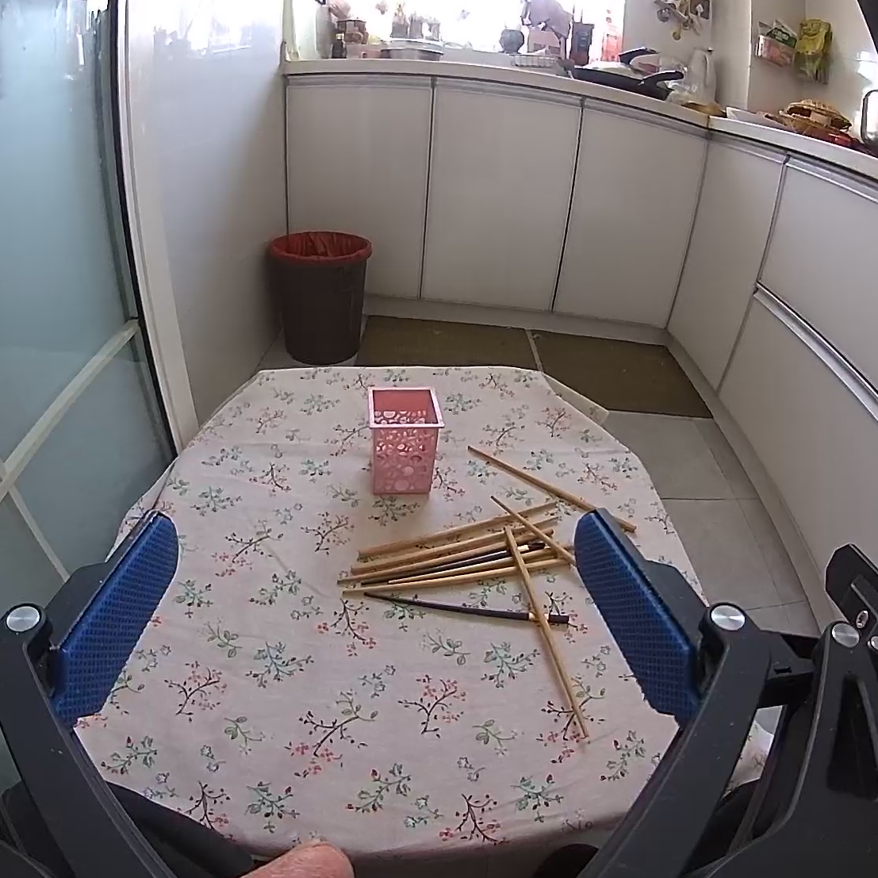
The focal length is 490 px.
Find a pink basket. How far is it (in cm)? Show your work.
Pixel: (394, 465)
Edge pixels: (404, 387), (407, 493)
Apparent size = √((407 − 404)² + (493 − 387)²) = 106 px
Physical size ≈ 12.1 cm
Distance from the camera = focal length × physical size ÷ apparent size = 490 × 12.1 ÷ 106 = 55.9 cm
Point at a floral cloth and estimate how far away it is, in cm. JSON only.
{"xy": [284, 712], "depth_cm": 33.1}
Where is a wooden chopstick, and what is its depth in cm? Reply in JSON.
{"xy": [535, 608], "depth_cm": 41.3}
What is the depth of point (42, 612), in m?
0.065
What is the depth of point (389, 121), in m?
1.175
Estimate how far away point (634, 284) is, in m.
1.327
